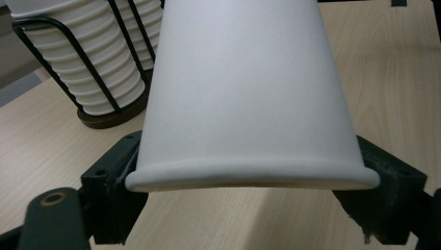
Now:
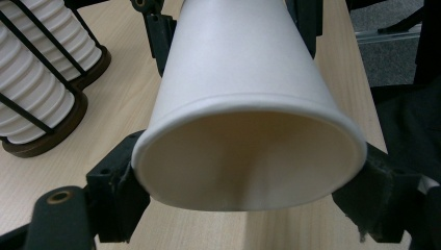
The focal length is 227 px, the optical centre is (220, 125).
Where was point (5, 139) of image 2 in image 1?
[81, 107]
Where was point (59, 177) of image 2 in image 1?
hidden
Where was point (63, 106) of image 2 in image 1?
[135, 92]
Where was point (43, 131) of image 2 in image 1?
[113, 109]
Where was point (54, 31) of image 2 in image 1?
[146, 25]
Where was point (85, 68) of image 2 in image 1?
hidden
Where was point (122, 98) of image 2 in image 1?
hidden
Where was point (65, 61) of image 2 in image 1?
[145, 53]
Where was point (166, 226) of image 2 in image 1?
[206, 231]
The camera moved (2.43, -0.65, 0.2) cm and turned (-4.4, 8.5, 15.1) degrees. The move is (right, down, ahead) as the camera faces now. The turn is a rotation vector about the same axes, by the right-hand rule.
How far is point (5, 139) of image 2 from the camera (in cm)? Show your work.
Same point in image 1: (81, 107)
Lens distortion: small
Corrected for the turn = (81, 107) rotated by (4.4, -8.5, -15.1) degrees = (27, 133)
Parallax in x = 27 − 5 = 22 px
Pixels from centre = 27 − 220 = -193 px
Depth = (focal length × move right − pixels from centre × move ahead) / parallax = (227 × 2.43 − (-193) × 0.2) / 22 = (551.61 − (-38.6)) / 22 = 590.21 / 22 = 26.8 cm
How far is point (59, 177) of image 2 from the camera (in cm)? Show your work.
Same point in image 1: hidden, so can't triangulate
Depth by eye ≈ 22.7 cm
